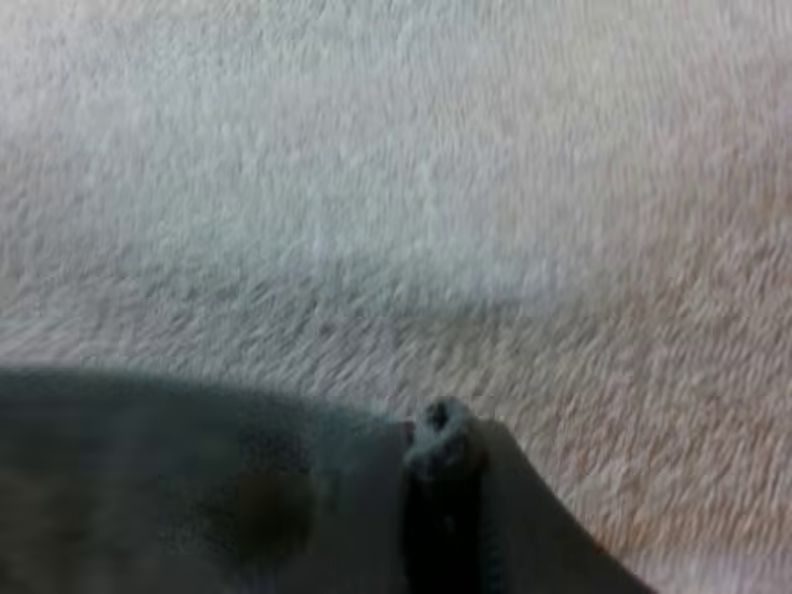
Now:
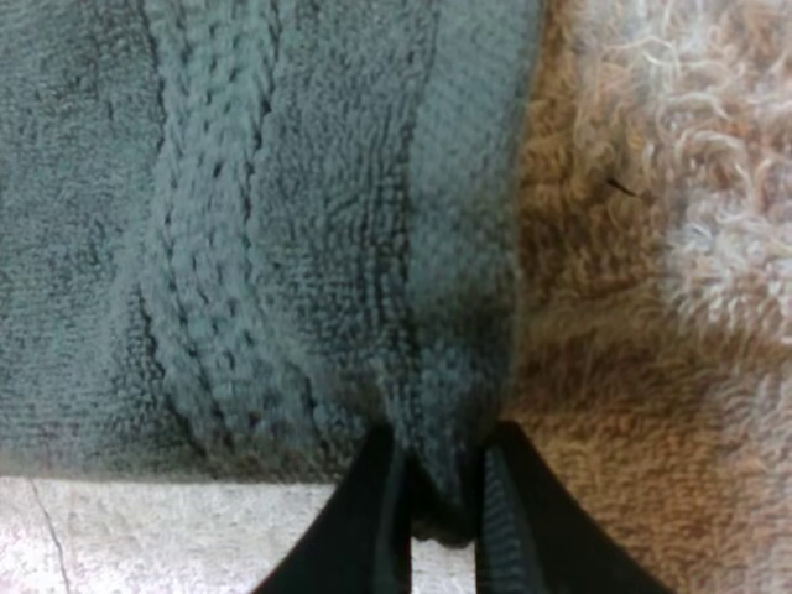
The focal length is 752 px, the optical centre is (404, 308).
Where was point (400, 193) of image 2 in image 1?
out of view
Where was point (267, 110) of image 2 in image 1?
out of view
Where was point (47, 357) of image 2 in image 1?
out of view
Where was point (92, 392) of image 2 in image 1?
out of view
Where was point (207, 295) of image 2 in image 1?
out of view
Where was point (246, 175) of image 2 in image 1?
out of view
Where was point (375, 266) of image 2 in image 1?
out of view
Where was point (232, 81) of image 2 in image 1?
out of view
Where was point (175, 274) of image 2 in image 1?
out of view
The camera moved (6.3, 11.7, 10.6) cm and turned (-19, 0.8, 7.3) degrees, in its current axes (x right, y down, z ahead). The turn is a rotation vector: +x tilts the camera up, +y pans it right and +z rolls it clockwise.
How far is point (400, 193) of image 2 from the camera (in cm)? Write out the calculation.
In image 1: out of view, so can't triangulate
Depth ≈ 12.1 cm
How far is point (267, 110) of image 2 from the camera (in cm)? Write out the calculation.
In image 1: out of view, so can't triangulate
Depth ≈ 12.9 cm
